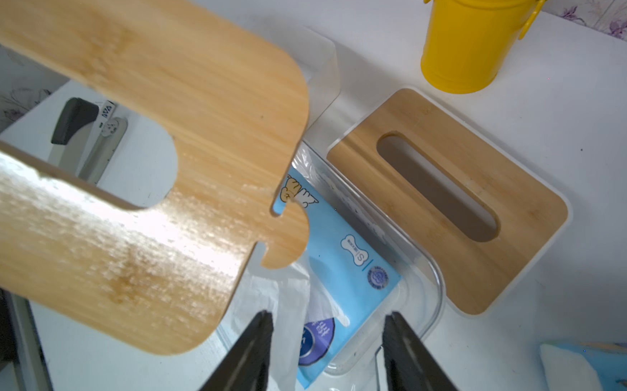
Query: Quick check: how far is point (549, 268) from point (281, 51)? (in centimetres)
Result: 27.8 centimetres
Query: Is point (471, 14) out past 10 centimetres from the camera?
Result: Yep
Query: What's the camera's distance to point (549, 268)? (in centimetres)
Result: 21.0 centimetres
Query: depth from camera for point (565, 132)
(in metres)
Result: 0.247 metres
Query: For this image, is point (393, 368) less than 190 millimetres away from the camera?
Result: Yep
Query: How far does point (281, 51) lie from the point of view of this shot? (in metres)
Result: 0.088 metres
